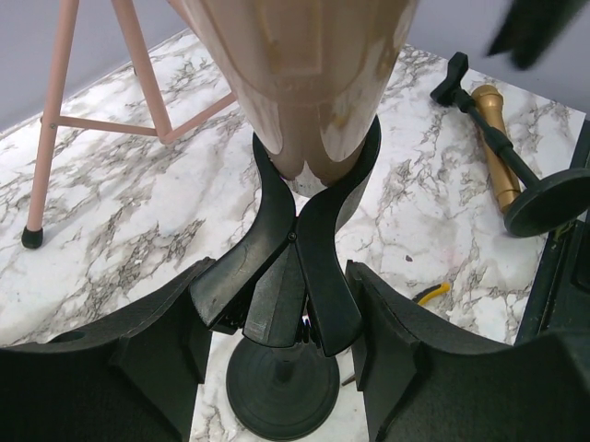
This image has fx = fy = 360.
1. Is the pink leg @ column 33, row 241 right of the gripper or left of it? Reply in plain English.
Should be left.
2. remaining end effector advance to the pink leg @ column 33, row 241? Reply in plain English.
The pink leg @ column 33, row 241 is 6.6 inches ahead.
